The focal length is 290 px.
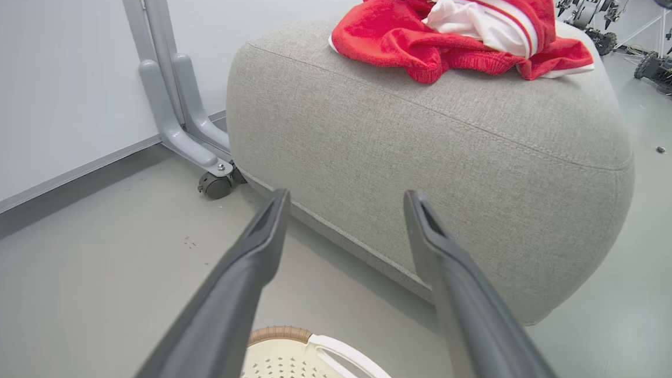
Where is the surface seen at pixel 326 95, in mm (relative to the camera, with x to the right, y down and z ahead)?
(-11, -113, 344)

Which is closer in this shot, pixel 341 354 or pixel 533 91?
pixel 341 354

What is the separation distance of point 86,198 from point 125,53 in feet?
0.988

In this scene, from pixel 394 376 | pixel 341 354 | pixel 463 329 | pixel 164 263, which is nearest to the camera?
pixel 463 329

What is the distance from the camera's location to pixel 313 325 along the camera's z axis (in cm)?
43.9

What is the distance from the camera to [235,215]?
57.9 cm

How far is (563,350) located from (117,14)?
3.094 ft

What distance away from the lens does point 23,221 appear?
506mm

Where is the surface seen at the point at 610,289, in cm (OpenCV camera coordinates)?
(55.7, 20.6, 55.1)

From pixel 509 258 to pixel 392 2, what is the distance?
1.009 feet

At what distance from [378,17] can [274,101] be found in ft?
0.546

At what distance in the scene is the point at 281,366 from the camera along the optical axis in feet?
1.007

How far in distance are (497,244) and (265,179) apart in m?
0.346

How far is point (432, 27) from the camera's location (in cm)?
30.4

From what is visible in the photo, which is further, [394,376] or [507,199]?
[394,376]

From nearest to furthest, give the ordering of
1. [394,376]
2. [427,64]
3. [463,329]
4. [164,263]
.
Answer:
1. [463,329]
2. [427,64]
3. [394,376]
4. [164,263]

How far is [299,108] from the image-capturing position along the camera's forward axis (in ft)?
1.196

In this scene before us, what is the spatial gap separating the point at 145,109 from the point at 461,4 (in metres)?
0.604

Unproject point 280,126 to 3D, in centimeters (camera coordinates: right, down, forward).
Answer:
(-7.6, -8.6, 39.3)

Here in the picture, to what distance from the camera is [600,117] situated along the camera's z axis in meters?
0.284

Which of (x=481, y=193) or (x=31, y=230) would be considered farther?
(x=31, y=230)

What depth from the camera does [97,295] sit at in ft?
1.412

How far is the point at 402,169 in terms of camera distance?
0.314m
